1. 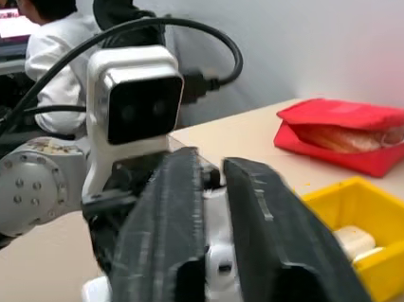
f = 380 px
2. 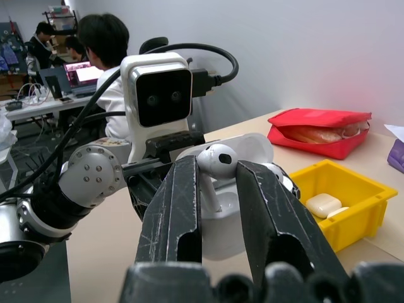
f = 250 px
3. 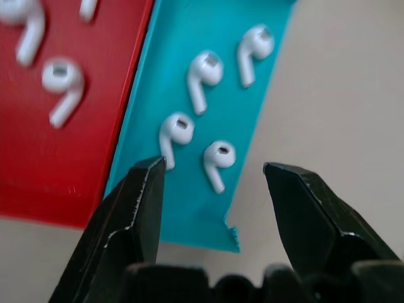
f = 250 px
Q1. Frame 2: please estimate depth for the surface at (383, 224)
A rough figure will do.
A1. ~38 centimetres

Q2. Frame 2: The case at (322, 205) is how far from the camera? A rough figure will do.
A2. ~41 centimetres

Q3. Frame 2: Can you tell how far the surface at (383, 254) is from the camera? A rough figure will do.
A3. ~33 centimetres

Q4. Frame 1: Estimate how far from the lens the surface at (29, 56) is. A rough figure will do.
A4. ~102 centimetres

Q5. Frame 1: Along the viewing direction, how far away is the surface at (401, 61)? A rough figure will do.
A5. ~73 centimetres

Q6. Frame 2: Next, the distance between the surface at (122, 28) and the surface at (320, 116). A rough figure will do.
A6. ~86 centimetres

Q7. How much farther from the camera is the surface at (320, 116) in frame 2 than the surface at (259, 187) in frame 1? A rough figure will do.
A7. 57 centimetres

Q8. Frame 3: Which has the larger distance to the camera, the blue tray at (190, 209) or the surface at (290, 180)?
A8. The blue tray at (190, 209)

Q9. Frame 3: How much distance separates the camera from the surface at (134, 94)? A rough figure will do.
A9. ~12 centimetres

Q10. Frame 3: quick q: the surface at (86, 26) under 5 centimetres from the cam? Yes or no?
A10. No

